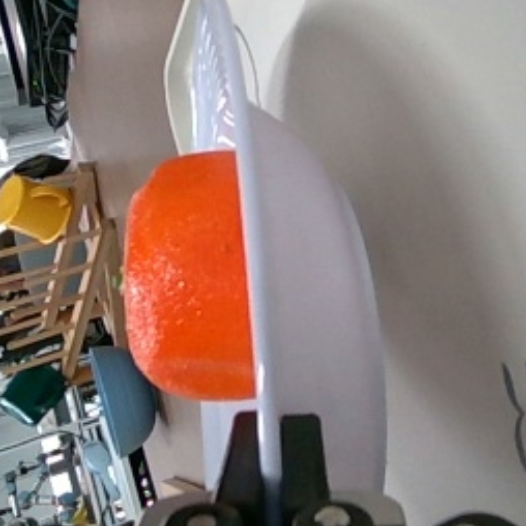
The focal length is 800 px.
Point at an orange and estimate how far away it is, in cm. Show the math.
Position in the image: (187, 282)
Edge pixels: (174, 159), (195, 398)
Span in pixels = √((195 − 174)² + (398 − 159)²) = 240 px
Actual span ≈ 6.7 cm
Depth = focal length × actual span / span in pixels = 800 × 6.7 / 240 = 22.3 cm
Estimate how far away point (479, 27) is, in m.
0.186
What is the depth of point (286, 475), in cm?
13.4
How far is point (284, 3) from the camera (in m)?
0.288
